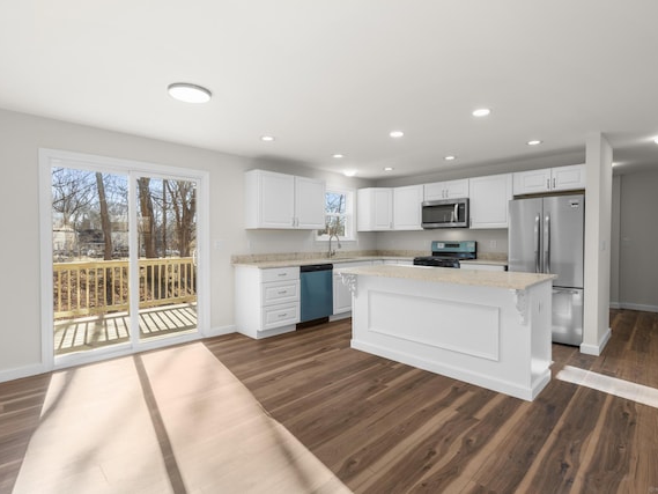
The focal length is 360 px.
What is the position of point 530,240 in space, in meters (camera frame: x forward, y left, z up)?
(4.23, -2.43, 0.08)

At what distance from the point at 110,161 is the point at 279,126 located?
1.76 meters

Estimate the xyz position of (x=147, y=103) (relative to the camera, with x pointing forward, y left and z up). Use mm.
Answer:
(2913, 1453, 1151)

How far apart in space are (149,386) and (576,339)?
4295 millimetres

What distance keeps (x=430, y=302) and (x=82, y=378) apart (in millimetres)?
3124

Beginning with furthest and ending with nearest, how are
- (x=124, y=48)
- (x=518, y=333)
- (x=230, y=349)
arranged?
1. (x=230, y=349)
2. (x=518, y=333)
3. (x=124, y=48)

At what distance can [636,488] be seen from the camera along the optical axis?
5.50ft

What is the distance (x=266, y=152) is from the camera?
453cm

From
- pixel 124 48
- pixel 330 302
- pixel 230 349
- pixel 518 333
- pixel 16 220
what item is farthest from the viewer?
pixel 330 302

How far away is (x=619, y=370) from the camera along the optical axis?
125 inches

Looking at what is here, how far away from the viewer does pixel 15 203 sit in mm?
3168

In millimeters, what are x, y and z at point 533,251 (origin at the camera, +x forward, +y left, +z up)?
(4189, -2450, -55)

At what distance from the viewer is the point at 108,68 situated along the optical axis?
2.32 metres

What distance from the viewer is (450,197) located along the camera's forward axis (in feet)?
17.7

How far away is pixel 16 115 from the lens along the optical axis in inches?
124

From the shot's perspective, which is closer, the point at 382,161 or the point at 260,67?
the point at 260,67

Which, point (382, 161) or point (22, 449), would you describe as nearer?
point (22, 449)

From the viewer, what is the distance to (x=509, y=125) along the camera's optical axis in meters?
3.40

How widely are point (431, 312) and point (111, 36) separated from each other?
9.84 feet

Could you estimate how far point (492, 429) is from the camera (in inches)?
87.9

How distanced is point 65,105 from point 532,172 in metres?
5.01

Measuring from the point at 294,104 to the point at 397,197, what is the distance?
351 centimetres

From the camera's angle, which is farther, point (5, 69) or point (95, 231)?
point (95, 231)
